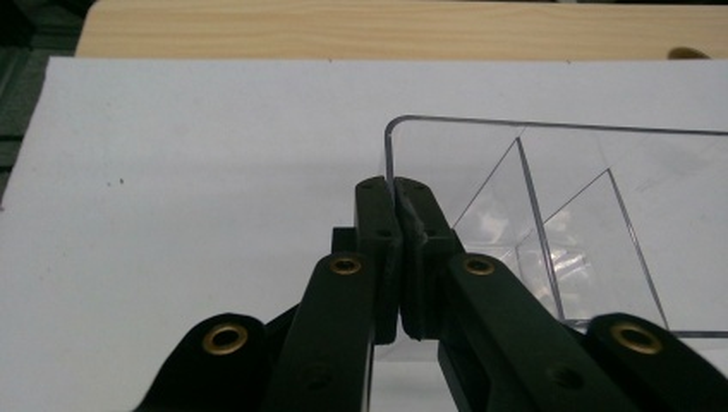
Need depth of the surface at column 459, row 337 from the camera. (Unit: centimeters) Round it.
I'd say 7 centimeters.
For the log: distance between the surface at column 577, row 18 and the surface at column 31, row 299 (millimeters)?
Best guess: 474 millimeters.
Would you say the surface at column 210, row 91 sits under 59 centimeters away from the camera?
Yes
